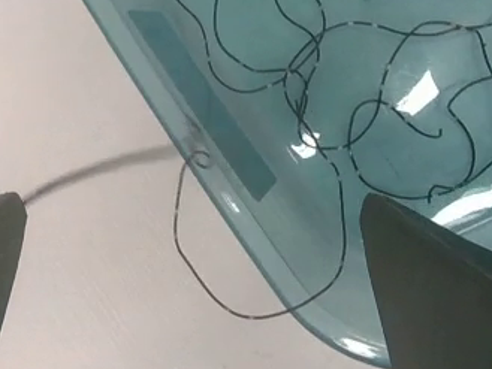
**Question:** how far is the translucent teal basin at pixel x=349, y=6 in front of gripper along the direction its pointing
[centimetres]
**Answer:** About 20.3cm.

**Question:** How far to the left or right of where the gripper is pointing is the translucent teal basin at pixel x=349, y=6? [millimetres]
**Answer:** Should be 95mm right.

